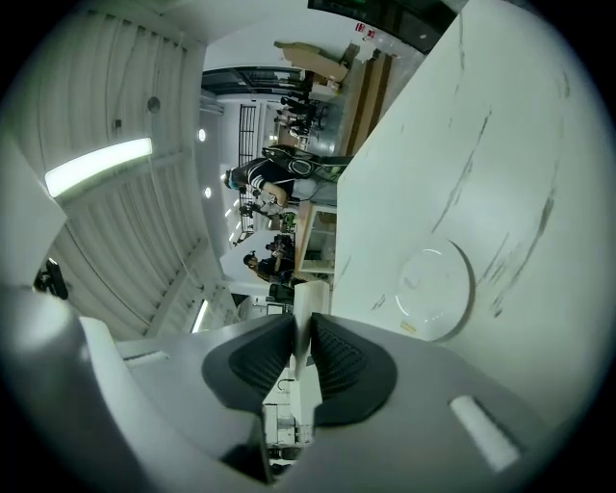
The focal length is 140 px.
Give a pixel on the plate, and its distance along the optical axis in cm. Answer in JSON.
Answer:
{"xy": [436, 288], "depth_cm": 16.2}

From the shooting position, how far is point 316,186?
1232 millimetres

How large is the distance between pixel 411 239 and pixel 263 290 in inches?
198.15

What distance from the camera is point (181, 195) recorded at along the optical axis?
2.221 m

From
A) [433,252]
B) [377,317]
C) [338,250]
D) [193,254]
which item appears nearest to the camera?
[433,252]

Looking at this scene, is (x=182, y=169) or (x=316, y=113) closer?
(x=182, y=169)

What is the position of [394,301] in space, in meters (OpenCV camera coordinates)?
(0.171, 0.109, 0.245)

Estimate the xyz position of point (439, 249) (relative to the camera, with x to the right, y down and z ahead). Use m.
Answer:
(0.192, 0.007, 0.165)

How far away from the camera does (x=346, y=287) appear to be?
462 mm

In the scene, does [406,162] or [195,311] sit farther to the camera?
[195,311]

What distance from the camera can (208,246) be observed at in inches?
128.25

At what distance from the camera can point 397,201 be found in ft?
0.864

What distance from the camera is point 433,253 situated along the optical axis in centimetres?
17.5

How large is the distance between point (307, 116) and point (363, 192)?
4.269 m

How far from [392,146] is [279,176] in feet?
3.515

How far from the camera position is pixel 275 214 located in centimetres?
368.9

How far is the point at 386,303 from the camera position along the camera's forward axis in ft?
0.876

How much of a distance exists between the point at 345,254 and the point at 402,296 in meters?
0.280
